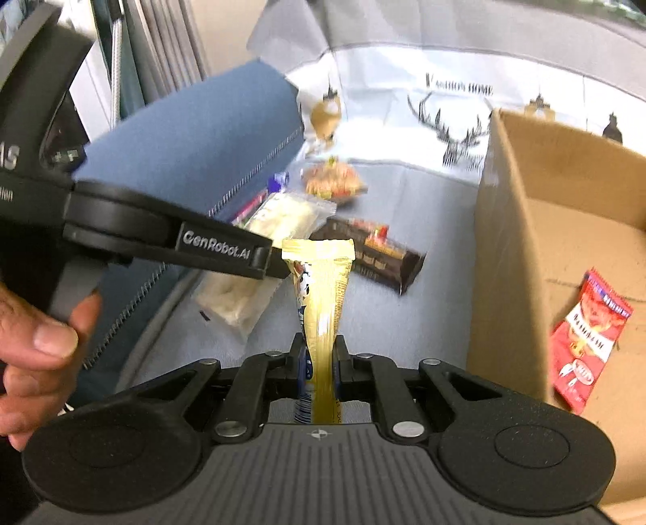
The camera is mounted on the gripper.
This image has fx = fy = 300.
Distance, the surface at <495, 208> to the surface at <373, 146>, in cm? roughly 30.3 centimeters
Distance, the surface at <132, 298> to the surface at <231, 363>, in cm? roughly 11.6 centimeters
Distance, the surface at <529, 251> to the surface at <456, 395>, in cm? roughly 9.5 centimeters
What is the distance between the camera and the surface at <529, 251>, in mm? Its depth is about 120 millimeters.
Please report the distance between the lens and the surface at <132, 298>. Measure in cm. Approximately 24.9 centimeters.
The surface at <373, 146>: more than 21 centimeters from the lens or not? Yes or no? Yes
